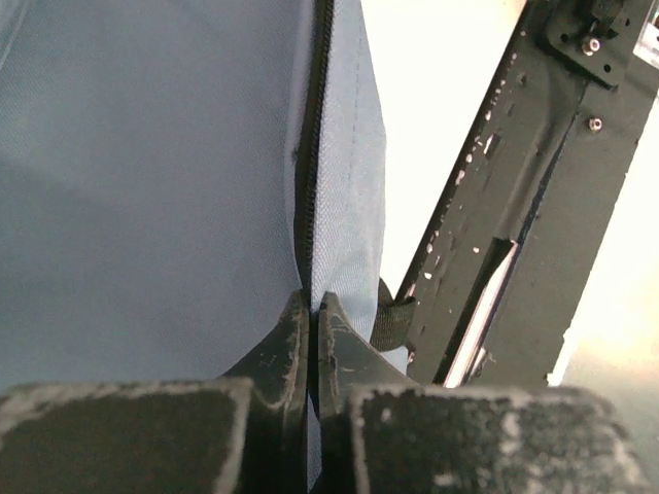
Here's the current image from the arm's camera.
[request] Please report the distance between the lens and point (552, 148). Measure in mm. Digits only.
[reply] 312
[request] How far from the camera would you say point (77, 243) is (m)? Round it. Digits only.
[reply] 0.18
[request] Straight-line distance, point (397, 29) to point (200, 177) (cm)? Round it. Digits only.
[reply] 18
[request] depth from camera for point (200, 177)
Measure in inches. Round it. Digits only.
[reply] 8
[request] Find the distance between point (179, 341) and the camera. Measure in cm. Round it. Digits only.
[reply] 20
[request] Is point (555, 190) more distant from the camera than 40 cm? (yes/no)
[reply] no
